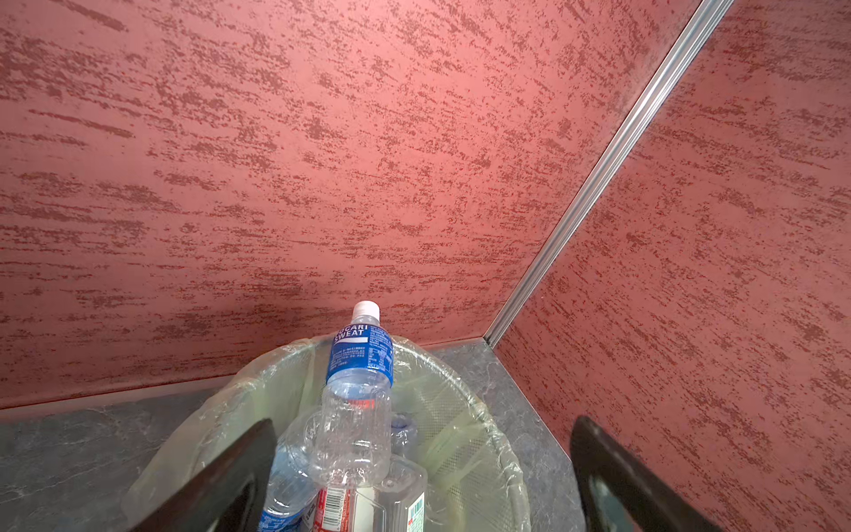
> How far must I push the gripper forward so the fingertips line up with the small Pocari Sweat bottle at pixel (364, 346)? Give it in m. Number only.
0.128
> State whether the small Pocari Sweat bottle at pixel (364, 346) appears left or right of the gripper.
left
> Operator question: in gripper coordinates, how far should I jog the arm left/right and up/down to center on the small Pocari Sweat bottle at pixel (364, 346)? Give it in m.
left by 0.044 and down by 0.077
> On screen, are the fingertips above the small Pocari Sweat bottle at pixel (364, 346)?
no
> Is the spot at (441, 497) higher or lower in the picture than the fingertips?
lower
